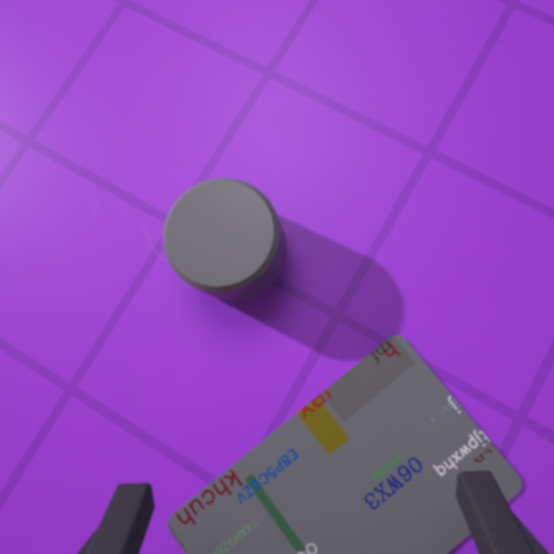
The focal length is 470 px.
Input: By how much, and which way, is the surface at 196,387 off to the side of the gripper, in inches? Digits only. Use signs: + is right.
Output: -1.2
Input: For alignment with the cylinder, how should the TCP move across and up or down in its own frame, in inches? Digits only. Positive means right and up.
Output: -0.8, +1.8
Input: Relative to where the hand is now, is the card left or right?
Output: right
